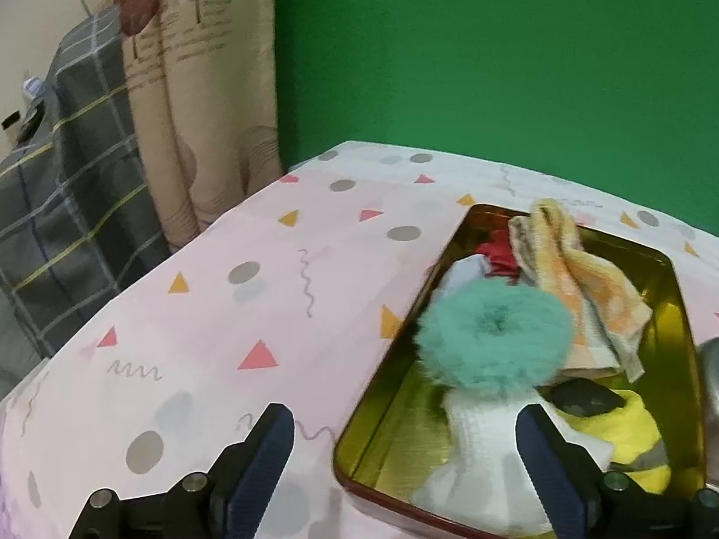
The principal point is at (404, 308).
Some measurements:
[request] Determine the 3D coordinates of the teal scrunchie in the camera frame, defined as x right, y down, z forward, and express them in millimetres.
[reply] [45, 11, 166]
